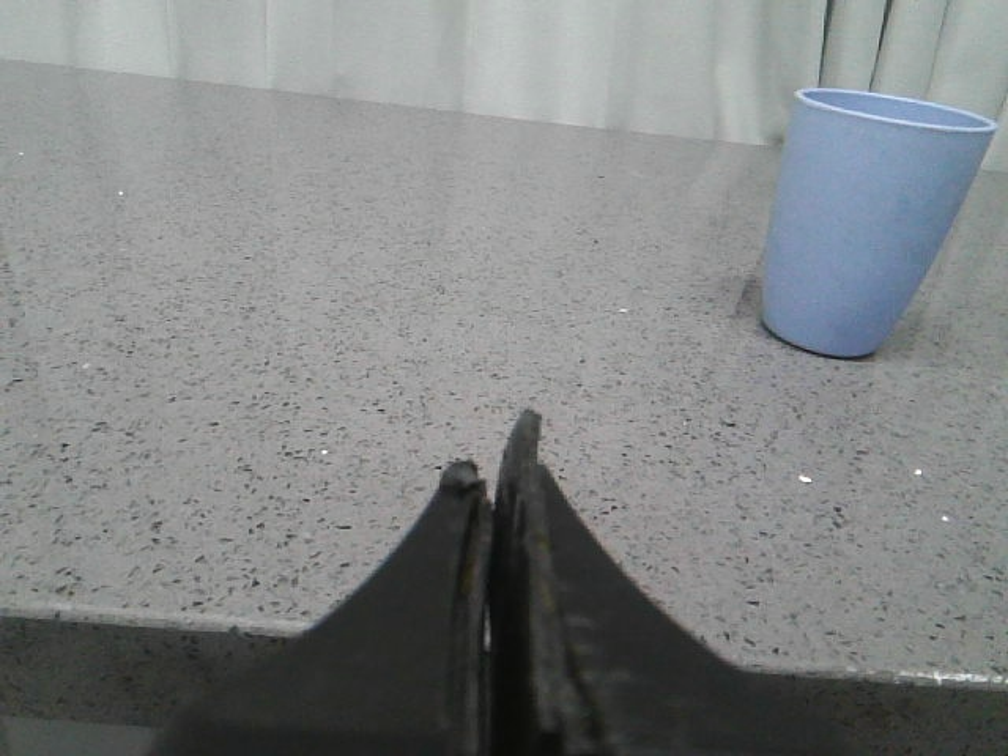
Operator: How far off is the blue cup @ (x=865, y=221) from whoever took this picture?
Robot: ~31.3 cm
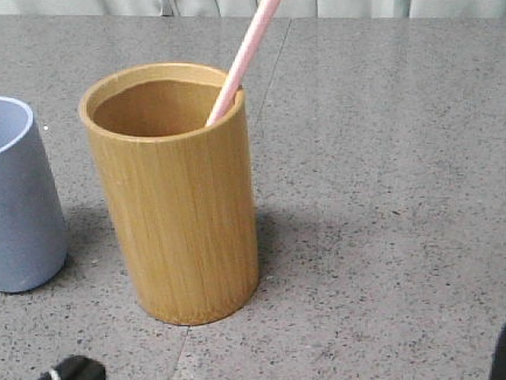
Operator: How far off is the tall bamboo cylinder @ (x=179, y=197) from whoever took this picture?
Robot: ~28.3 cm
